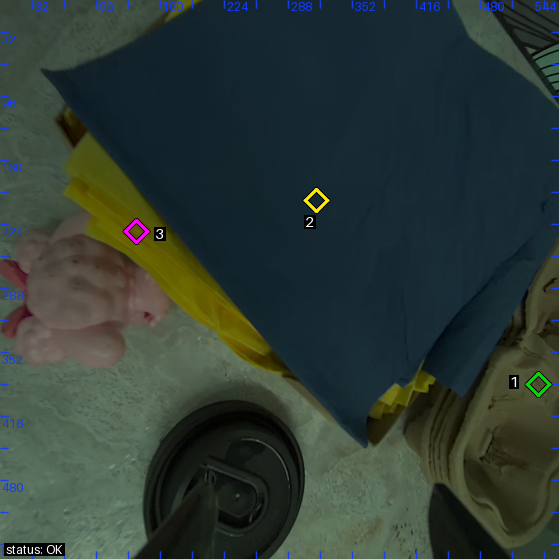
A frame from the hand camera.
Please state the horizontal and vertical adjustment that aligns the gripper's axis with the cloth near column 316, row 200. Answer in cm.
Just 0.0 cm to the left and 5.1 cm up.
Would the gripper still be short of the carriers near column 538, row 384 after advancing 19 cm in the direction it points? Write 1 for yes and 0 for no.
0
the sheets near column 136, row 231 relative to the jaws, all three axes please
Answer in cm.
That's 7.0 cm to the left, 5.1 cm up and 7.0 cm forward.
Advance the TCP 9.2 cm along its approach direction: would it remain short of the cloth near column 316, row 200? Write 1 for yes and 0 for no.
1
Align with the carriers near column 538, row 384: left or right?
Looks like right.
